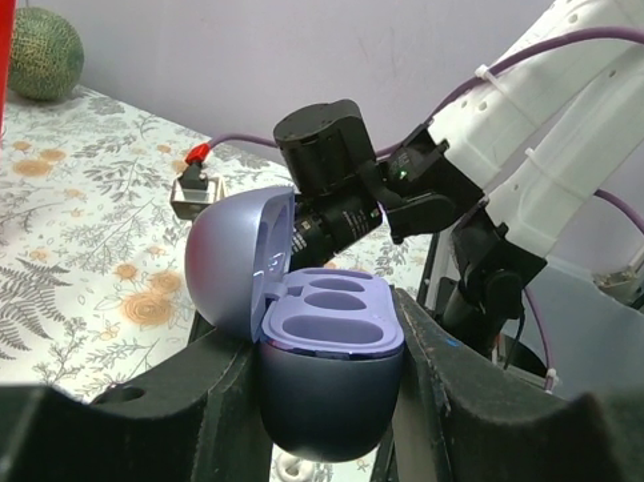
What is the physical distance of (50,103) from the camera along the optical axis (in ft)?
2.488

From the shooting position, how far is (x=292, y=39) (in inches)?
29.39

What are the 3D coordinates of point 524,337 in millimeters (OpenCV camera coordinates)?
(237, 113, 605)

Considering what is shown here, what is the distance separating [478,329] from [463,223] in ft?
0.355

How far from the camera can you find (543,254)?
46.3 cm

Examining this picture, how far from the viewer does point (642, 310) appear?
2.398 feet

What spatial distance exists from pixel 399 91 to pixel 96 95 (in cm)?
47.0

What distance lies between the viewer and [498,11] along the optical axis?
65.8 cm

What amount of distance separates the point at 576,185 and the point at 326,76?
43.6 cm

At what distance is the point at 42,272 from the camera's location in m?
0.485

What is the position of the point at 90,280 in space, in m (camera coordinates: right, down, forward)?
(-0.216, 0.037, 0.493)

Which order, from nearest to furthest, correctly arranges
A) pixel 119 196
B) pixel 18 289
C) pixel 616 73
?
pixel 616 73, pixel 18 289, pixel 119 196

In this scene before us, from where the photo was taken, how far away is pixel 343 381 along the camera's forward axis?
8.9cm

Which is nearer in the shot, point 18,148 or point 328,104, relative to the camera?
point 328,104

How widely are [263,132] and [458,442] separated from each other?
79.5 cm

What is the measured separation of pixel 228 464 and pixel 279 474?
32.9cm

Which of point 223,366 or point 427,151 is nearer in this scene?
point 223,366

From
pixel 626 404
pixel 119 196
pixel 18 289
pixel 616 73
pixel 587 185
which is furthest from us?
pixel 119 196

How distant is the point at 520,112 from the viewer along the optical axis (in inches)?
15.44

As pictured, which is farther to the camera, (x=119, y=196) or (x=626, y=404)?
(x=119, y=196)

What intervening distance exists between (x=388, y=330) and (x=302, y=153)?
30.0 cm

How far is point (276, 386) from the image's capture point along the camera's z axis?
0.309 feet

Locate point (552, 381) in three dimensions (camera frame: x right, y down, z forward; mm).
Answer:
(245, 149, 546)
